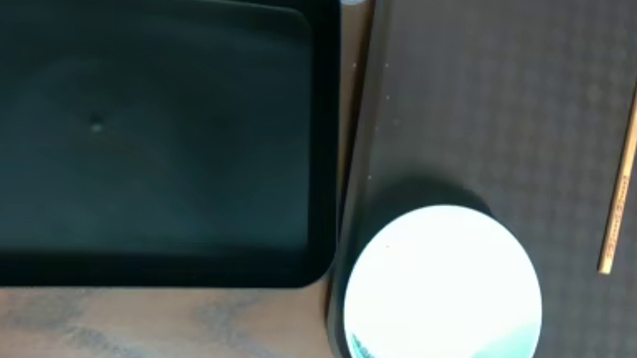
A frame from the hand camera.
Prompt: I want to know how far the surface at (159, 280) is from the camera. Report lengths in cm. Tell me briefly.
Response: 31.6 cm from the camera.

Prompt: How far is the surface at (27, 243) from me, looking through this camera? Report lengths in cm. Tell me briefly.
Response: Looks like 30.6 cm.

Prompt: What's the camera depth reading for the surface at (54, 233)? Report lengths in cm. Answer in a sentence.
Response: It's roughly 31.0 cm from the lens.

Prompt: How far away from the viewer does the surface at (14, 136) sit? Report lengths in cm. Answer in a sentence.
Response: I'd say 31.4 cm.

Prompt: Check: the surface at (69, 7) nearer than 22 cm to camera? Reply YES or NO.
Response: NO.

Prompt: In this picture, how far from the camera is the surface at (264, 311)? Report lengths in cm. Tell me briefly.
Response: 32.3 cm.

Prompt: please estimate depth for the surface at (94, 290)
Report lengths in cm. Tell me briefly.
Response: Estimated at 30.9 cm.

